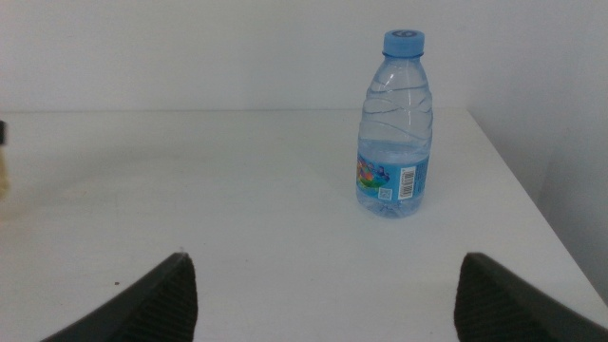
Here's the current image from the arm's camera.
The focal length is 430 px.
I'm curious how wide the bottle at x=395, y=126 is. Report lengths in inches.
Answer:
2.3 inches
